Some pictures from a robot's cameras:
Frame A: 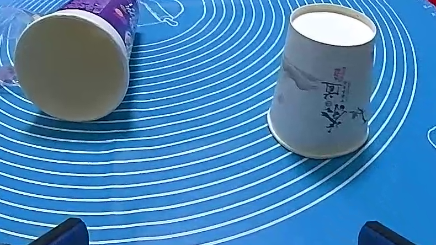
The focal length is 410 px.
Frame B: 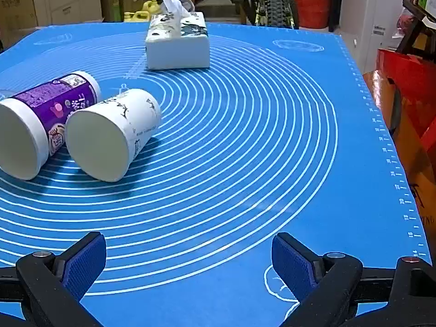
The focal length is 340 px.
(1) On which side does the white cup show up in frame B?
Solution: left
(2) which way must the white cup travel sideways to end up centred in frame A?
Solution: left
